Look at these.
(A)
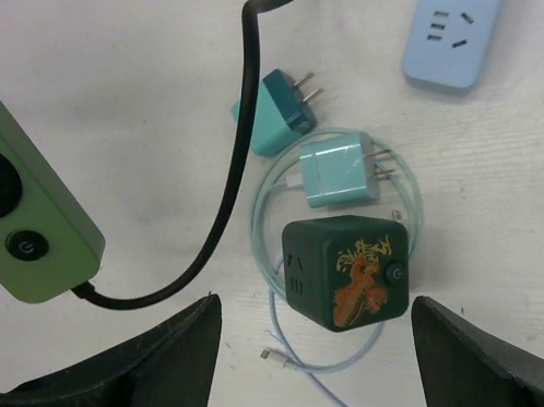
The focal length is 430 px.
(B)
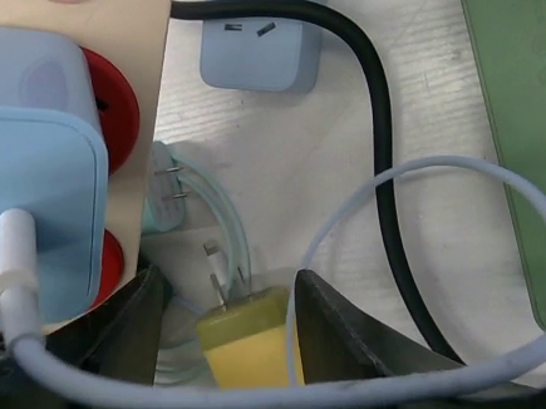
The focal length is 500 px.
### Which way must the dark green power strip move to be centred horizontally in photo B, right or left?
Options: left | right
left

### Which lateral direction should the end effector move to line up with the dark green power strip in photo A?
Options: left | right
left

